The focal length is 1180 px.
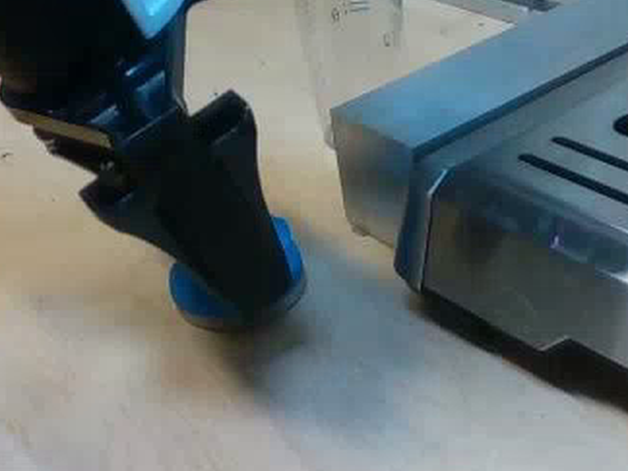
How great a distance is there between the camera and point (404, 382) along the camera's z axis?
38.9 cm

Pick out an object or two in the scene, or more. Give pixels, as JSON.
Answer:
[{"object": "measuring glass", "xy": [345, 0]}]

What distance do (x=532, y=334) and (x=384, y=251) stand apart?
0.10 m

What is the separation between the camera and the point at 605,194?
1.194ft

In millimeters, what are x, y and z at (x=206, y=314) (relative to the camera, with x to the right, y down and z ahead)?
(-39, 29, 425)

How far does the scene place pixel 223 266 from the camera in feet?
1.23

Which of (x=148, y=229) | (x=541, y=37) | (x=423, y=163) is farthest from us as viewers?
(x=541, y=37)

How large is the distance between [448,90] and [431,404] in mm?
136

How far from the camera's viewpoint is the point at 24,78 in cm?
33.0

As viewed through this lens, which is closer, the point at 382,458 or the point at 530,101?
the point at 382,458

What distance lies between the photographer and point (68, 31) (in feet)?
1.04

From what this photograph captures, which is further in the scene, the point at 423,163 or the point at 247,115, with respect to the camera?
the point at 423,163

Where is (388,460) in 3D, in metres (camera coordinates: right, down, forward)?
(0.023, 0.069, 0.359)

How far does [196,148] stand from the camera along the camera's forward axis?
33.9 centimetres

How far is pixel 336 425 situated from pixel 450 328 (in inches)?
2.37

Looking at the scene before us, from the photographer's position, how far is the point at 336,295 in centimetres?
44.0

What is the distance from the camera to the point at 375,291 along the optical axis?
43.8 centimetres

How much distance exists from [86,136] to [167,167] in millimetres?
24
